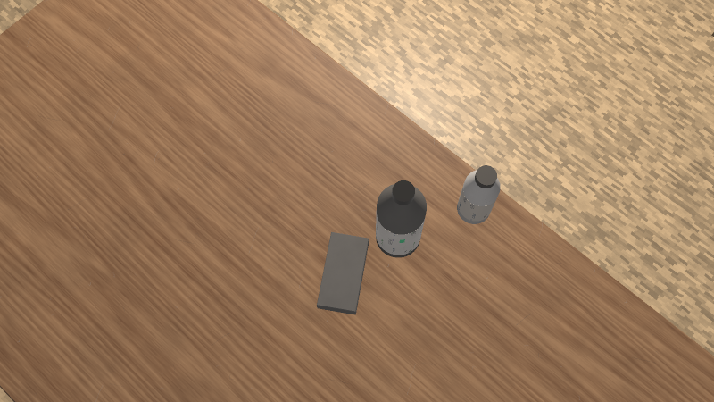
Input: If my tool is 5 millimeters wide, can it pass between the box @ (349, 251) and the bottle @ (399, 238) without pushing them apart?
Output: Yes.
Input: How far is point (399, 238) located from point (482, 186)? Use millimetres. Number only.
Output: 137
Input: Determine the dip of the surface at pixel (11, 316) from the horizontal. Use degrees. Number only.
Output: 0
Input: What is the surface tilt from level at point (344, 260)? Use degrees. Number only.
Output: 0
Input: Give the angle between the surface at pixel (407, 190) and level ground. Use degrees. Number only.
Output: 0
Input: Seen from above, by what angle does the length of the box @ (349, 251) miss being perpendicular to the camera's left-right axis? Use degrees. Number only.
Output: 12
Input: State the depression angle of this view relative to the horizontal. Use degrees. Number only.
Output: 70
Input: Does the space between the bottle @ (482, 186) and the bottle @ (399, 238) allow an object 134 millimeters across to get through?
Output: No.
